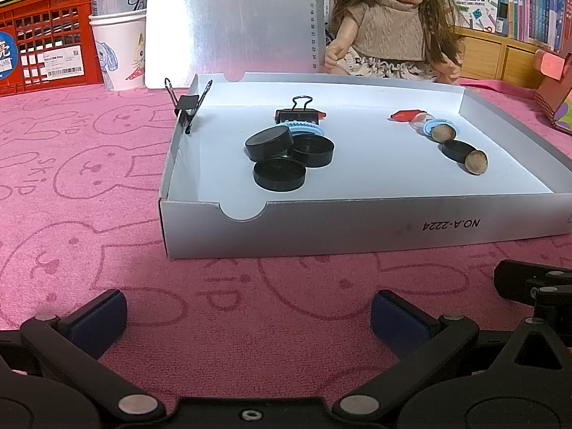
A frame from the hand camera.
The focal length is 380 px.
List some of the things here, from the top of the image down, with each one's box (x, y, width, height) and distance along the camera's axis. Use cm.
- white paper cup: [90, 10, 56, 81]; 40.0 cm
- black binder clip: [164, 77, 48, 58]; 27.4 cm
- black binder clip: [275, 95, 51, 29]; 30.8 cm
- black round cap: [245, 125, 48, 36]; 25.3 cm
- black round cap: [287, 134, 47, 33]; 26.3 cm
- black round cap: [441, 140, 35, 23]; 27.6 cm
- black round cap: [253, 157, 53, 35]; 23.9 cm

